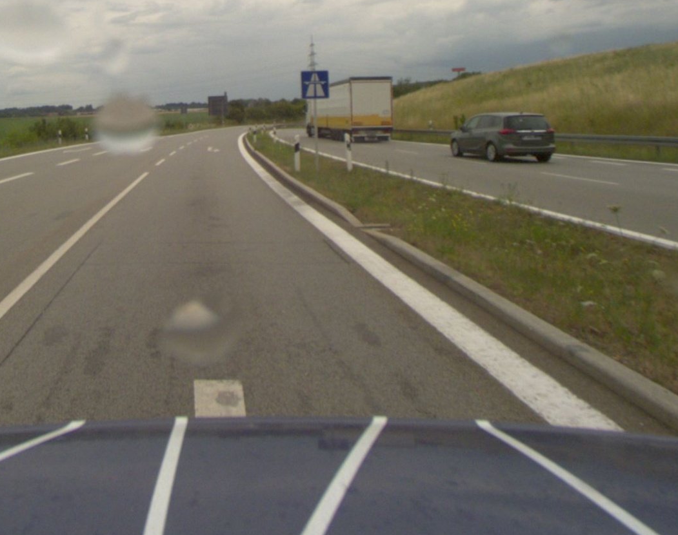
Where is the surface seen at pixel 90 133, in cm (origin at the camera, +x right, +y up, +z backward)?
(-2008, 1028, -4396)

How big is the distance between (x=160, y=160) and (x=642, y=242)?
1721 cm

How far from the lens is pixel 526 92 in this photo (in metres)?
47.6

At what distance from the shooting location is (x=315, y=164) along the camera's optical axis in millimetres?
19825

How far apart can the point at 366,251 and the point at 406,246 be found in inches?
18.5

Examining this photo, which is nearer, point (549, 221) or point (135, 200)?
point (549, 221)

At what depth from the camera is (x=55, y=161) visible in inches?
822

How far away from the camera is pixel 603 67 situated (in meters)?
47.0

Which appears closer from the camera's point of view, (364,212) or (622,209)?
(364,212)

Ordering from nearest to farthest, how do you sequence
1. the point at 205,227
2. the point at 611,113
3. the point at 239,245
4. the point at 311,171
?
1. the point at 239,245
2. the point at 205,227
3. the point at 311,171
4. the point at 611,113

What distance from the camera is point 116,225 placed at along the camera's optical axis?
8.72 metres

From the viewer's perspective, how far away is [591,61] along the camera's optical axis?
2068 inches

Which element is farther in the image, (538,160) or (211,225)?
(538,160)

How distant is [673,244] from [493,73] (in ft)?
200

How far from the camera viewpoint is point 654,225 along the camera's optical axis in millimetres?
9874

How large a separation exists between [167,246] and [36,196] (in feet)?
18.7

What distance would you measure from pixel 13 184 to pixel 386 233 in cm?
1014

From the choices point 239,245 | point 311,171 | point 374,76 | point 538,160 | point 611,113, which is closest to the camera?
point 239,245

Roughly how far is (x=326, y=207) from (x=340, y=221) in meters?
1.16

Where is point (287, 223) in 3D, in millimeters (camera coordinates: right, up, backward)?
(-855, 657, -9398)

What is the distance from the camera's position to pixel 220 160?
2223 cm

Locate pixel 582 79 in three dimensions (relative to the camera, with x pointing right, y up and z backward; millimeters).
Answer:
(16378, 13315, -44889)

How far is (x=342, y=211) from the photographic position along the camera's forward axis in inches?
399
